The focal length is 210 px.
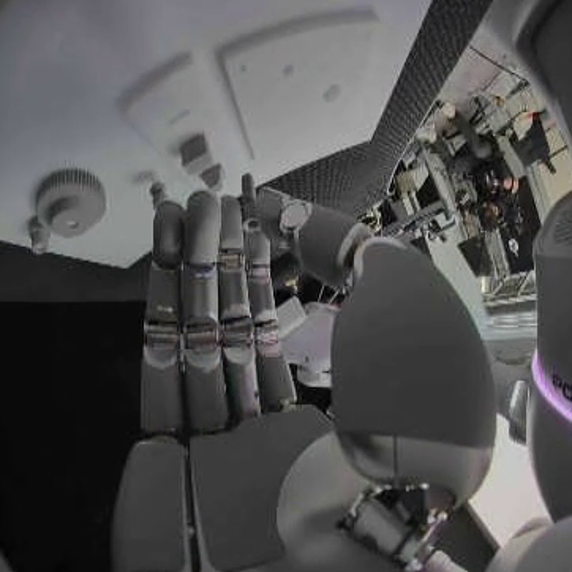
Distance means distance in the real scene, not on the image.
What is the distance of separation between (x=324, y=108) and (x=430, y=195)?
4.107ft

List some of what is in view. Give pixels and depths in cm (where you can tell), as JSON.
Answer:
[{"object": "small raised plate", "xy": [185, 120], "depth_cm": 13.3}, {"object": "grey gear", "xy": [68, 201]}]

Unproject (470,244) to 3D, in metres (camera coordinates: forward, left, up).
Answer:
(2.036, -2.299, 0.422)

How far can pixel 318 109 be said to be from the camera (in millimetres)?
176

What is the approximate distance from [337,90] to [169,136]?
14.8 centimetres

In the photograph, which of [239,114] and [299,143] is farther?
[299,143]

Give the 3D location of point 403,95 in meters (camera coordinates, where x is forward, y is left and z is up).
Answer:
(0.192, -0.139, 0.184)

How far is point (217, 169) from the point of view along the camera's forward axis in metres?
0.180

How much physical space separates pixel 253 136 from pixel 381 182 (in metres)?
0.360

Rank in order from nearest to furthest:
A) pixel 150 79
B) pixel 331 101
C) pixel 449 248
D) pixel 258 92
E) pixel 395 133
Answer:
1. pixel 150 79
2. pixel 258 92
3. pixel 331 101
4. pixel 395 133
5. pixel 449 248

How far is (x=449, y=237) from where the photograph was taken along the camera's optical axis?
2.503 m

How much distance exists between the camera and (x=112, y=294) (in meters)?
0.320

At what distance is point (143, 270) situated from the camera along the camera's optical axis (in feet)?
1.026

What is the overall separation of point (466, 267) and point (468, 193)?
116.0cm

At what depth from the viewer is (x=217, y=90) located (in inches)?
4.83

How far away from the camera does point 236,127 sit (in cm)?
16.1

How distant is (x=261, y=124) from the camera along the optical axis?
0.555ft

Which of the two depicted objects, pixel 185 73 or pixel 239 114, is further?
pixel 239 114
